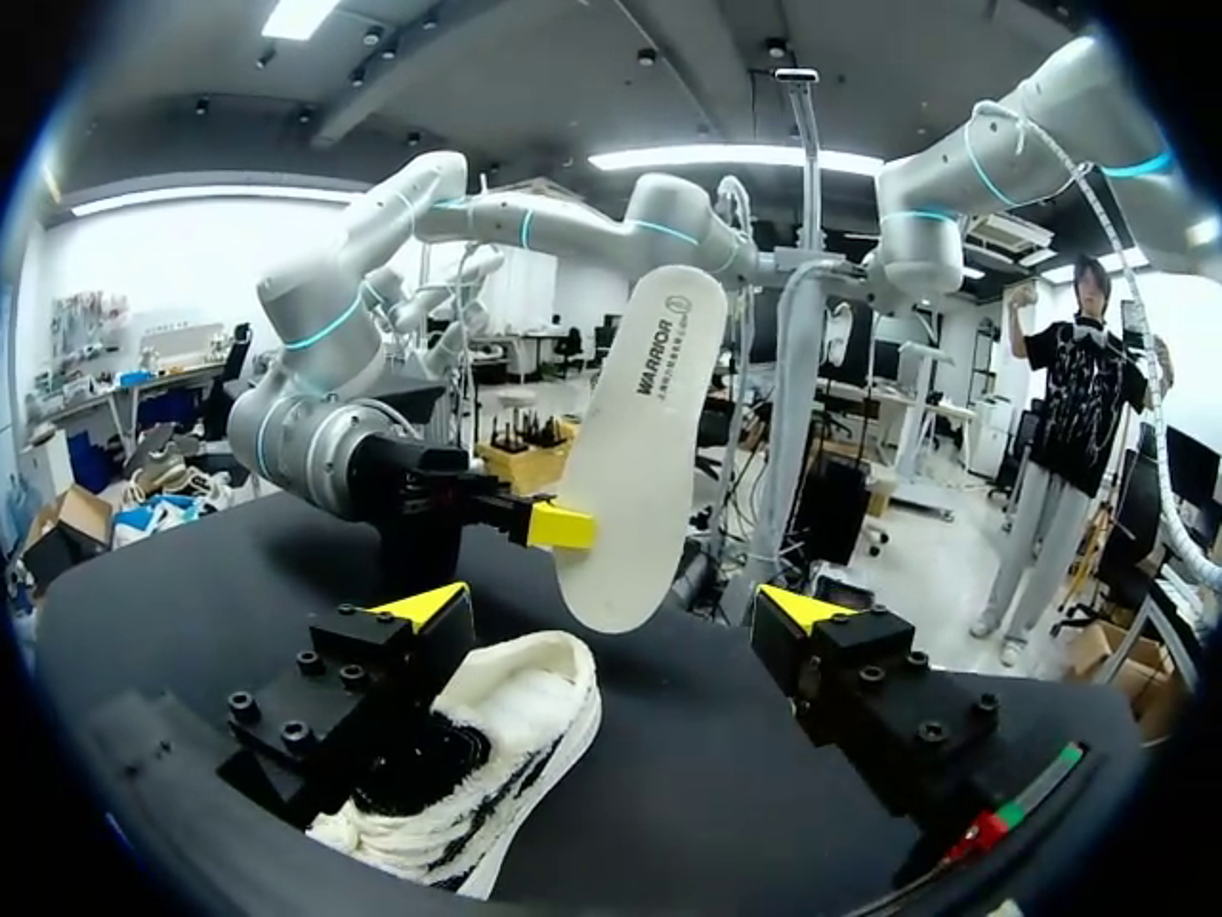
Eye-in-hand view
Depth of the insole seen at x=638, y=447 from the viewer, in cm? Roughly 24.9 centimetres from the viewpoint.
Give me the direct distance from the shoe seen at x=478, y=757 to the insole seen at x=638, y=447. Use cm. Around 19.1 centimetres, point to point.
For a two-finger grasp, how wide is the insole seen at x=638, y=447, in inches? Just about 3.0 inches.
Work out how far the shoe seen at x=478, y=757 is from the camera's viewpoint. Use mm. 104 millimetres.
